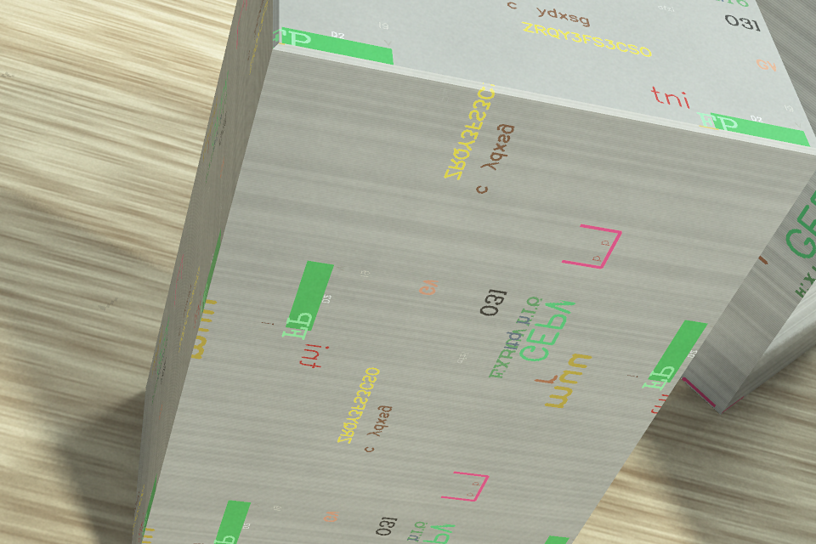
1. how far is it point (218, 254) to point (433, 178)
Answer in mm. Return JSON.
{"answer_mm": 38}
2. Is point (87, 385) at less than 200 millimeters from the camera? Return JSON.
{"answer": false}
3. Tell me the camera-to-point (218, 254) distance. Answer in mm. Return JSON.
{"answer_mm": 223}
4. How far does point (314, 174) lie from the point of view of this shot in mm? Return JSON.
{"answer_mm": 212}
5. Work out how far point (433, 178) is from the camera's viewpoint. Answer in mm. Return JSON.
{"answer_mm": 214}
